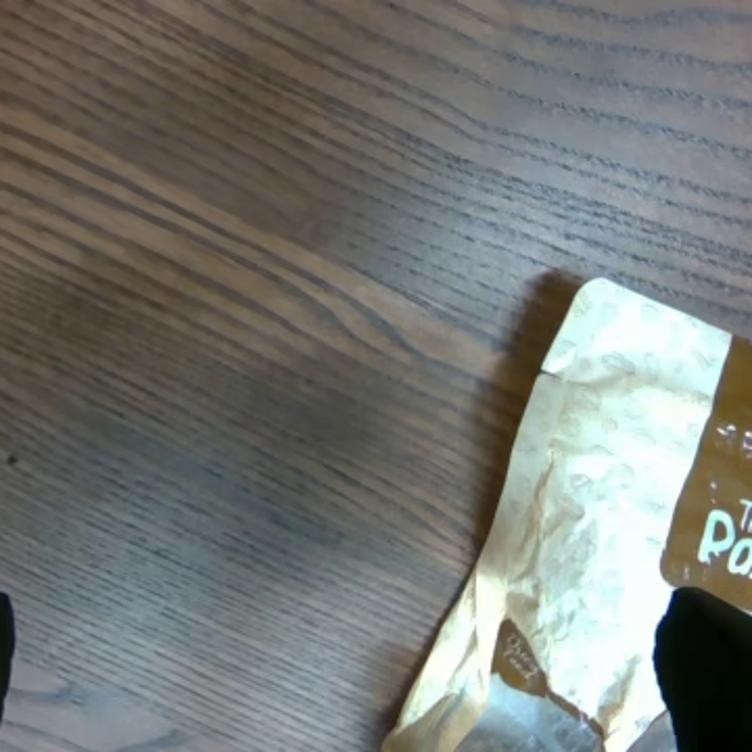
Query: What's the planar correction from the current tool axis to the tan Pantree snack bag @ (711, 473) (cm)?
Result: right: 9.9 cm, down: 2.6 cm
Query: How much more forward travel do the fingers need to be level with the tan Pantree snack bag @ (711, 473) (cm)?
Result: 7.4 cm
